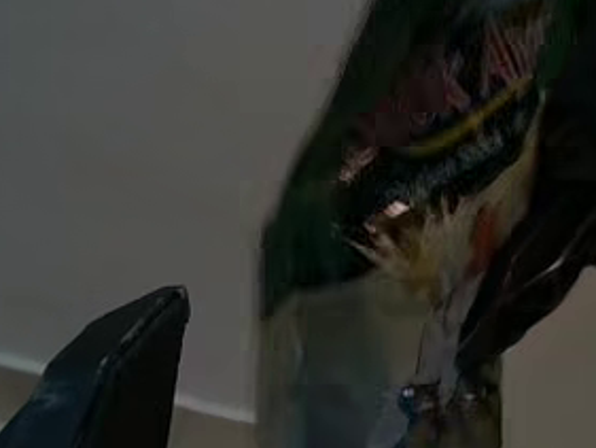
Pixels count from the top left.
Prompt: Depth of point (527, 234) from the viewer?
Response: Roughly 22.8 centimetres from the viewpoint.

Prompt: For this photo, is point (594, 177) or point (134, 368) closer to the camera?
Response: Pretty sure it's point (134, 368).

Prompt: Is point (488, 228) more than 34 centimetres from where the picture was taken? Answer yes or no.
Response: no

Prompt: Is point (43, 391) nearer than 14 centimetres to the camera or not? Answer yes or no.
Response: yes

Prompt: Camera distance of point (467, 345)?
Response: About 20.8 centimetres.

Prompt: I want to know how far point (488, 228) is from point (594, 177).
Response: Somewhere around 5.8 centimetres.

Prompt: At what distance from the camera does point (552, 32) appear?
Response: Its depth is about 19.0 centimetres.

